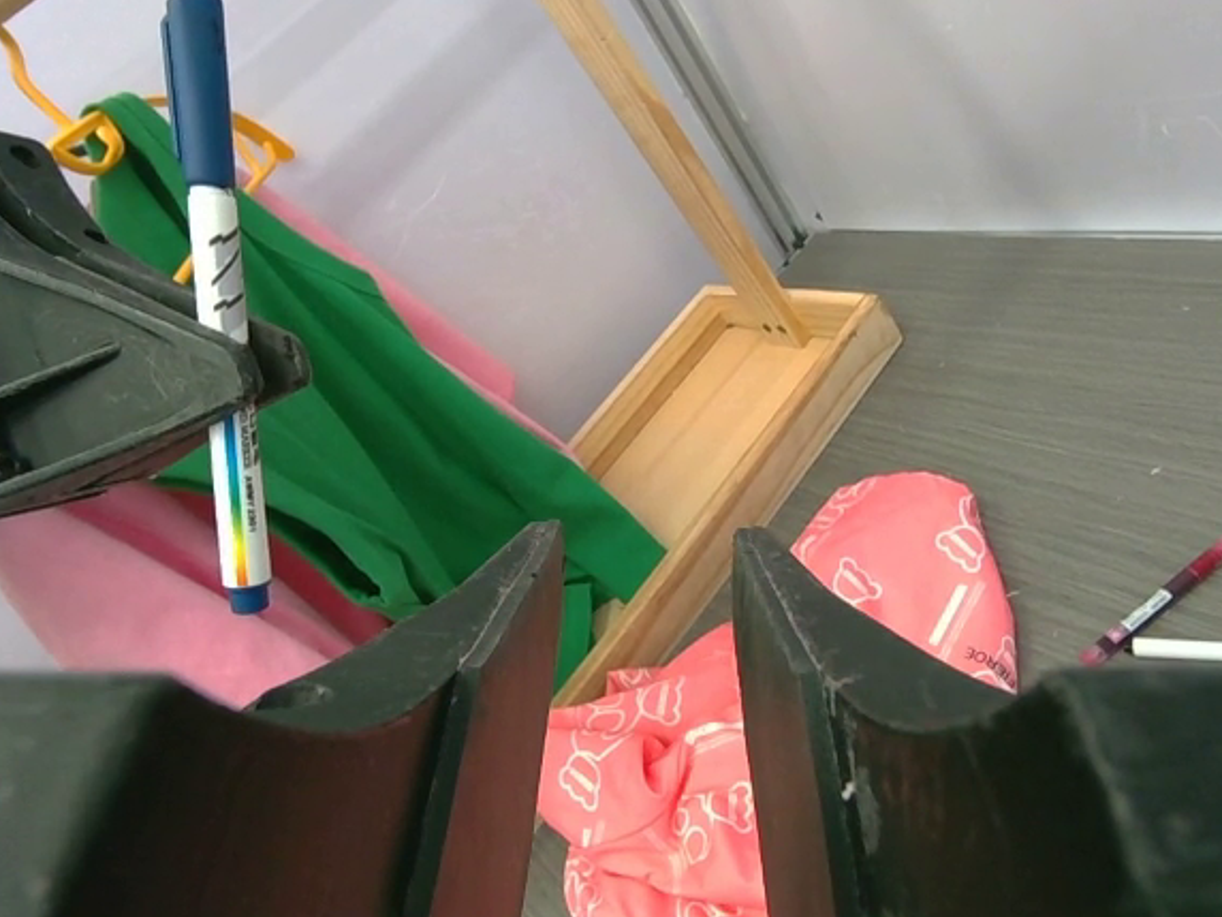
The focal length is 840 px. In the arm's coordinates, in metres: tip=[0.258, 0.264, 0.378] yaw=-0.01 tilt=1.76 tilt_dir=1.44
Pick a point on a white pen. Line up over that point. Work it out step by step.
White pen: pixel (1146, 646)
Spot straight below the gripper: below the image
Error right in the image ≈ 0.090 m
Error up in the image ≈ 0.178 m
Image right, in the arm's axes = (cos(yaw), sin(yaw)) = (cos(-0.01), sin(-0.01)) = (1.000, -0.010)
Image up, in the arm's axes = (-sin(yaw), cos(yaw)) = (0.010, 1.000)
Move = error right × image right + error up × image up = 0.090 × (1.000, -0.010) + 0.178 × (0.010, 1.000) = (0.092, 0.177) m
New position = tip + move = (0.258, 0.264) + (0.092, 0.177) = (0.350, 0.441) m
Length of the move = √(0.092² + 0.177²) = 0.199 m
Already lined up (within 0.02 m)? 0.199 ≥ 0.02, so no
